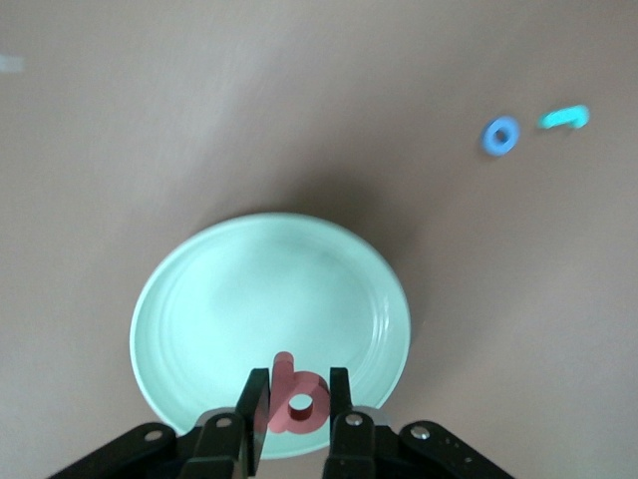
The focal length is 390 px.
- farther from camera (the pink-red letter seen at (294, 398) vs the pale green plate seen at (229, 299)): The pale green plate.
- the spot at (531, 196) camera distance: 297 mm.
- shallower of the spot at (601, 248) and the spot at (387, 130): The spot at (387, 130).
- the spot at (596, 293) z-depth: 332 mm.
